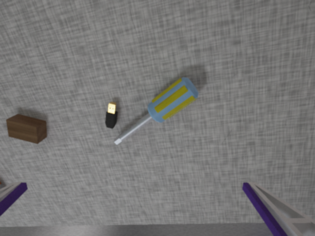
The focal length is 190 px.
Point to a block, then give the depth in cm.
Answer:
(26, 128), 24.8 cm

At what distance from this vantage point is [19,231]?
2007mm

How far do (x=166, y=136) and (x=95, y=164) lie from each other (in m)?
0.118

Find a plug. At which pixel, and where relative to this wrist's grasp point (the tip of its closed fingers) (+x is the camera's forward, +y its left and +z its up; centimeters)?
(111, 115), offset (13.8, 4.5, 3.6)

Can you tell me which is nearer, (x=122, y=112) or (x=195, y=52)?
(x=195, y=52)

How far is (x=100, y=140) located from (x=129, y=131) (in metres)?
0.060

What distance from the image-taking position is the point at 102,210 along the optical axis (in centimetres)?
32.2

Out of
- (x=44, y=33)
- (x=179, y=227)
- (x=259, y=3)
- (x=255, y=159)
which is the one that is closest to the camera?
(x=259, y=3)

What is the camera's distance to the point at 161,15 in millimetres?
192

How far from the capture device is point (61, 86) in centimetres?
23.8

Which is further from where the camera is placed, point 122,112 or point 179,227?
point 179,227

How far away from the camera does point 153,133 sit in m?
0.248

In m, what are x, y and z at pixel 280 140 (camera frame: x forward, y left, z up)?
(0.229, -0.148, -0.027)

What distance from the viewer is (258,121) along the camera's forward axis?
0.732ft

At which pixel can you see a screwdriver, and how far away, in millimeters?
(164, 106), 201 millimeters

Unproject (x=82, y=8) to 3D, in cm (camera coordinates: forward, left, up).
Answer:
(19.9, 7.8, 11.4)

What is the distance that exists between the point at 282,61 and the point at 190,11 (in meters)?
0.106

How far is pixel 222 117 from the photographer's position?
227 mm

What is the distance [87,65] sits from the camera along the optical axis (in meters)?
0.223
